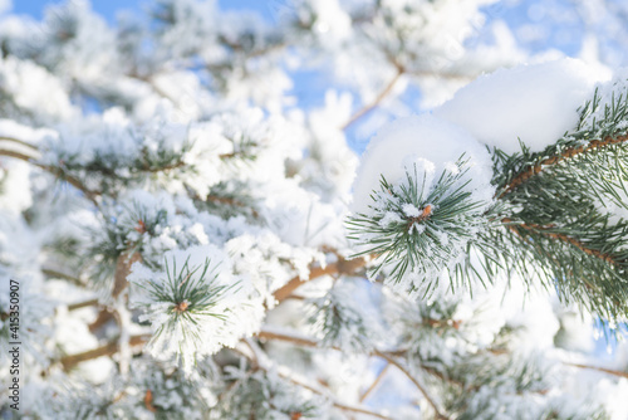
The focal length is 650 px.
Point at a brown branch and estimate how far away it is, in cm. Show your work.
Location: (558, 238)
Opposite edges: (501, 219), (616, 262)
Size in the image = √((616 − 501)² + (262 − 219)²) = 123 px
Real size ≈ 8.1 cm
Depth = focal length × real size ÷ size in the image = 650 × 8.1 ÷ 123 = 42.8 cm
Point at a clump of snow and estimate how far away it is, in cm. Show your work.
Location: (524, 103)
Opposite edges: (435, 115), (608, 77)
Size in the image = √((608 − 435)² + (115 − 77)²) = 177 px
Real size ≈ 11.8 cm
Depth = focal length × real size ÷ size in the image = 650 × 11.8 ÷ 177 = 43.3 cm
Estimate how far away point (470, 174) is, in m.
0.398
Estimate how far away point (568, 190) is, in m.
0.421
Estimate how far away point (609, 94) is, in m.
0.408
